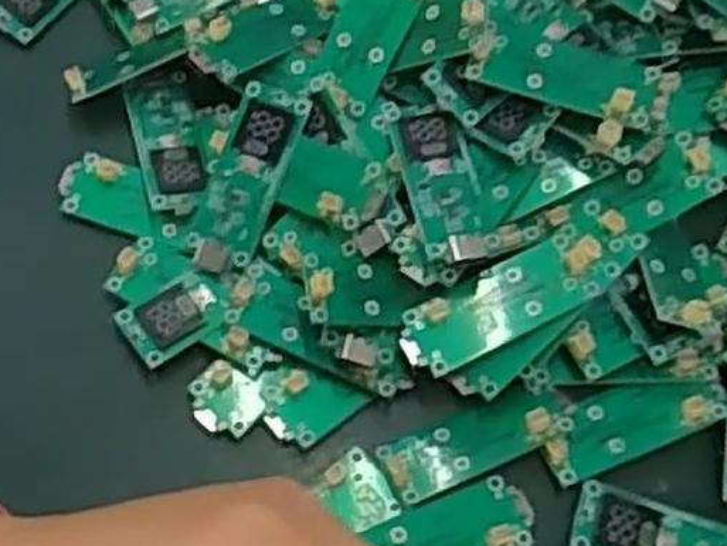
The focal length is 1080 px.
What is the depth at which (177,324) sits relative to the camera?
27.7 centimetres

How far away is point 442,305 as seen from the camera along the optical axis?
0.28 m

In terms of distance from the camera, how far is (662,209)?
0.28 meters

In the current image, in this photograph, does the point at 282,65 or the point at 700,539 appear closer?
the point at 700,539

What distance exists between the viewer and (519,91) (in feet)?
0.92

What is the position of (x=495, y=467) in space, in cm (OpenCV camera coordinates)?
(3.2, 4.8, 27.1)

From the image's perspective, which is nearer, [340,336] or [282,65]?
[340,336]

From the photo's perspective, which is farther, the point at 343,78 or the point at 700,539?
the point at 343,78

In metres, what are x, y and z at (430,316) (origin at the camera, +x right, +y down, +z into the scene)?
(0.017, 0.011, 0.275)

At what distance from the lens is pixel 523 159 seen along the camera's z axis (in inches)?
11.13

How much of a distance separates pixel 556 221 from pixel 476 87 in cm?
4.1

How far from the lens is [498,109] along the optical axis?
0.930ft

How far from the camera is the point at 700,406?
0.28 m

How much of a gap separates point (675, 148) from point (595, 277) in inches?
1.55

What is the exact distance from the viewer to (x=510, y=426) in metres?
0.28

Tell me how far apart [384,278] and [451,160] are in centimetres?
3.5

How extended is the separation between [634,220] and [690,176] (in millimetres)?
18

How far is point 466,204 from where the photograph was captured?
27.4 centimetres

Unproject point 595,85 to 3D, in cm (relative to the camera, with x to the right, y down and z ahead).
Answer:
(5.9, -4.8, 28.0)

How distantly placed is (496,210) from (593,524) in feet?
0.27
